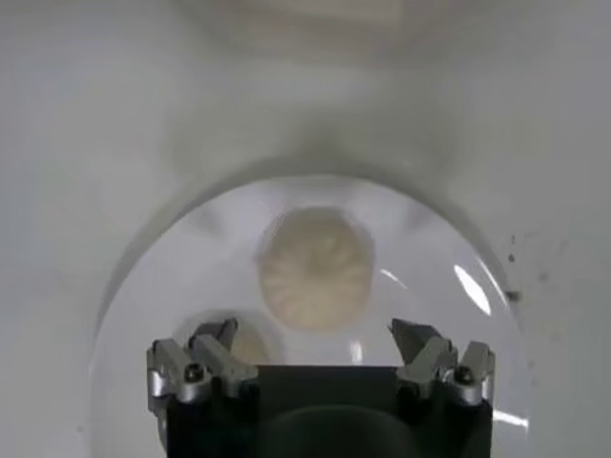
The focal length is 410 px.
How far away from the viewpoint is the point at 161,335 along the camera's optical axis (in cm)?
29.3

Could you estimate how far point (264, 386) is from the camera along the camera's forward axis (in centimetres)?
15.3

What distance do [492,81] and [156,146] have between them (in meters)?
0.275

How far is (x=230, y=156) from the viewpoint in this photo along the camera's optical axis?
31.4 centimetres

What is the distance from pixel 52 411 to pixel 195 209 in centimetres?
18.1

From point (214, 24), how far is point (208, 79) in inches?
1.76

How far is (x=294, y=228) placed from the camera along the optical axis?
12.00 inches

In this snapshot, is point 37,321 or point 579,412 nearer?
point 37,321

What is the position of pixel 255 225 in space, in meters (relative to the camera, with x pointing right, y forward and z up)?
(-0.037, 0.301, 0.002)

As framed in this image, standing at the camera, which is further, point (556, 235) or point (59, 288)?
point (556, 235)

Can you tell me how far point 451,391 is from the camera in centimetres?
15.1

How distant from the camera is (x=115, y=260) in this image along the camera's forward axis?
0.301m

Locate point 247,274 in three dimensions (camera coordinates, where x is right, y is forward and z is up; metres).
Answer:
(-0.044, 0.304, -0.034)

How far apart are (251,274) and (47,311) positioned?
0.153m

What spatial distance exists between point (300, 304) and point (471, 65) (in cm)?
23.8

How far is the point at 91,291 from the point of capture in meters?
0.298

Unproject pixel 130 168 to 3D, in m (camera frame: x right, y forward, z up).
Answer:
(-0.134, 0.306, 0.046)

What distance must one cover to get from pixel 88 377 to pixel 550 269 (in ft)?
1.200

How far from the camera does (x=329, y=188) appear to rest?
30.2 cm

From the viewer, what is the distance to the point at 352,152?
323 millimetres
